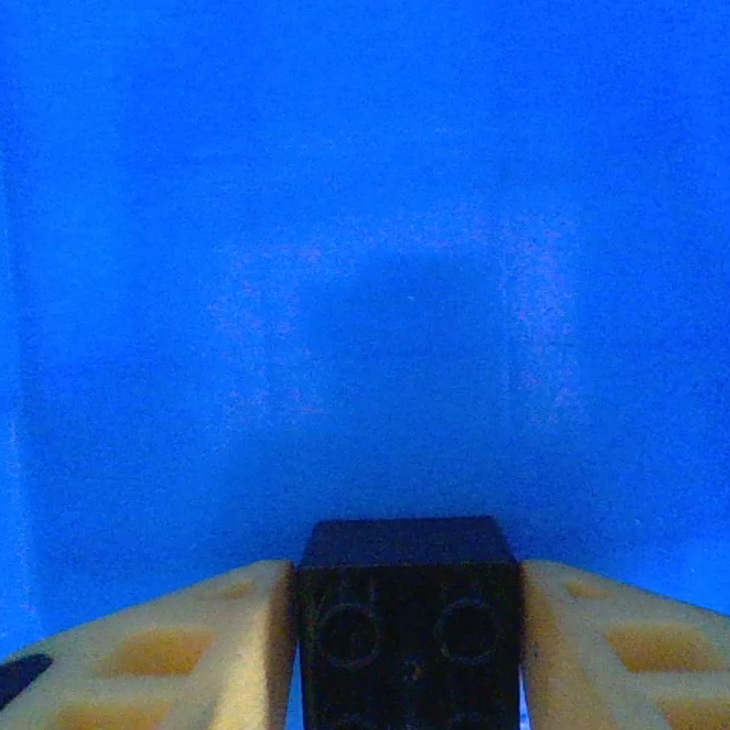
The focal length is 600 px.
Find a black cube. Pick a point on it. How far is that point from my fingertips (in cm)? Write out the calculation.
Where the fingertips would meet: at (405, 592), depth ≈ 9.3 cm
Black cube: at (409, 622), depth ≈ 8.2 cm
Forward = object depth − fingertip depth = 8.2 − 9.3 = -1.1 cm
Right of the fingertips ≈ 0.1 cm
Down from the fingertips ≈ 0.0 cm
Straight-line distance = √(forward² + right² + down²) = √((-1.1)² + 0.1² + 0.0²) = 1.1 cm
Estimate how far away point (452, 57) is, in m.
0.094
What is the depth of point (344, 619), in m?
0.081
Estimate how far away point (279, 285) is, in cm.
9.8
